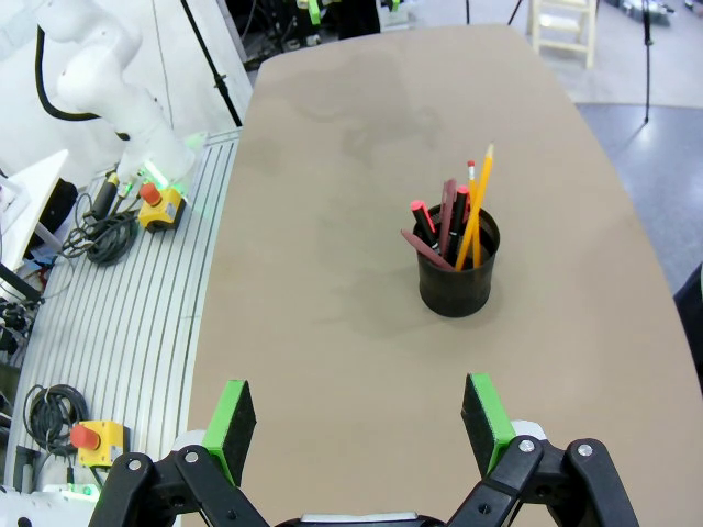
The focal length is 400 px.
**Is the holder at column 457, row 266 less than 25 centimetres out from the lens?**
No.

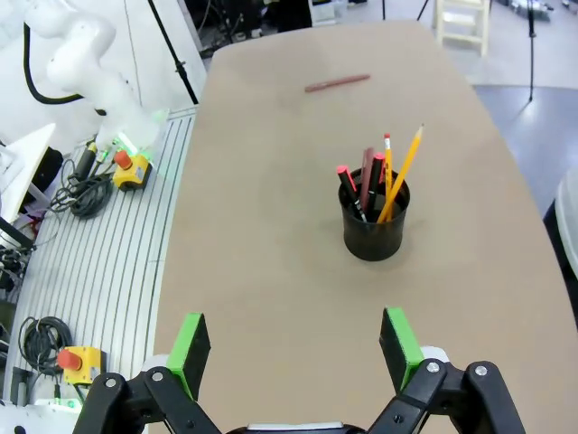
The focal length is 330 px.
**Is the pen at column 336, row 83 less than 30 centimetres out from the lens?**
No.

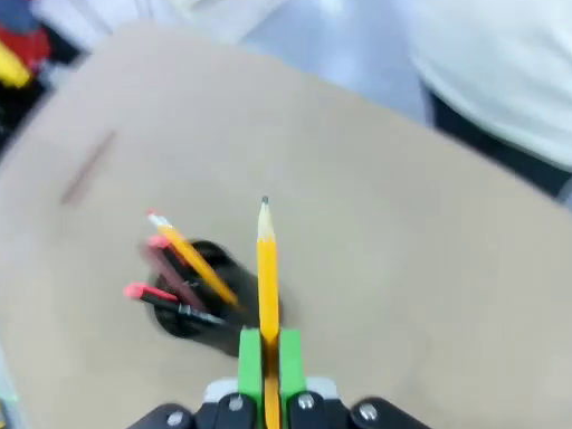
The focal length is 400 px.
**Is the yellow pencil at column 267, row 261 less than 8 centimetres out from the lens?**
No.

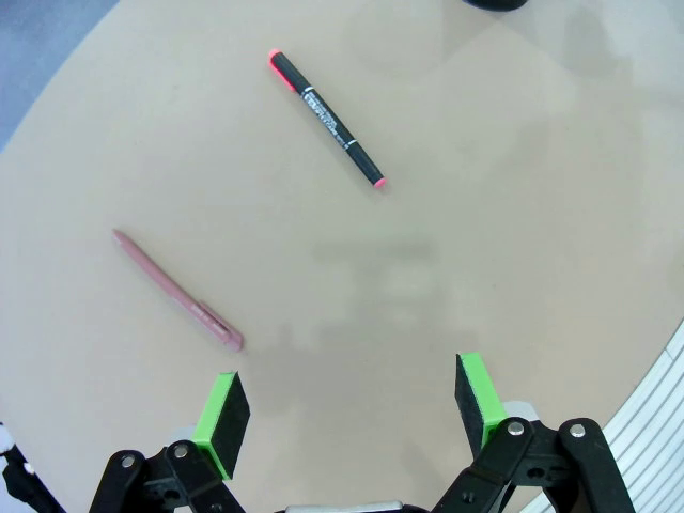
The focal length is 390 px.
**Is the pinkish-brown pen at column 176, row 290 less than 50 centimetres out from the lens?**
Yes.

